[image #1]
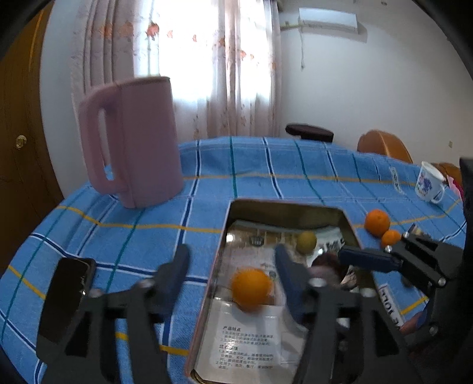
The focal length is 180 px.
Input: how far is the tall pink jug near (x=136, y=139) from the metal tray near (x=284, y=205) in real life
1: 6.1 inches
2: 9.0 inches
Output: 2
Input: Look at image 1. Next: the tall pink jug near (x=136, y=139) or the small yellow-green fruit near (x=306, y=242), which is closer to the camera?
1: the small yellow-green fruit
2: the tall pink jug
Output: 1
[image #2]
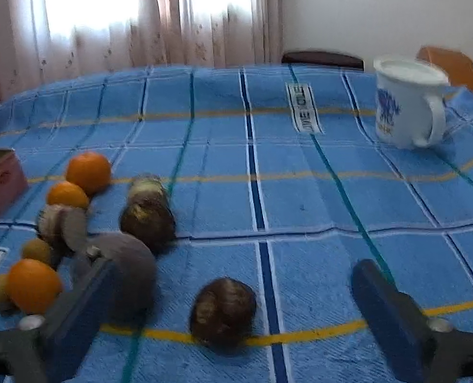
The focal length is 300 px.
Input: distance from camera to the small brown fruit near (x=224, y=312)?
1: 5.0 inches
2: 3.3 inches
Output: 1
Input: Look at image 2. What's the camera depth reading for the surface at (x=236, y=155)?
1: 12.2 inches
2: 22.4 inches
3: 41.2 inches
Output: 1
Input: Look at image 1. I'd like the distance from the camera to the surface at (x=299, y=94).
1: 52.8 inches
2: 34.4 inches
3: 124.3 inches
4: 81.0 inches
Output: 4
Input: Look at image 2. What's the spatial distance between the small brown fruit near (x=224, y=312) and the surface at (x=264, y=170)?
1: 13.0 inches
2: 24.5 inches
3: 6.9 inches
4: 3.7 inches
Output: 3
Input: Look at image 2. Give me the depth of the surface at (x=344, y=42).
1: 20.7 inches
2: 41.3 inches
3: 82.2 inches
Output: 3
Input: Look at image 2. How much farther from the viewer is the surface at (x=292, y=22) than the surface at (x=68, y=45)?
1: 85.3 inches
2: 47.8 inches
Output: 2
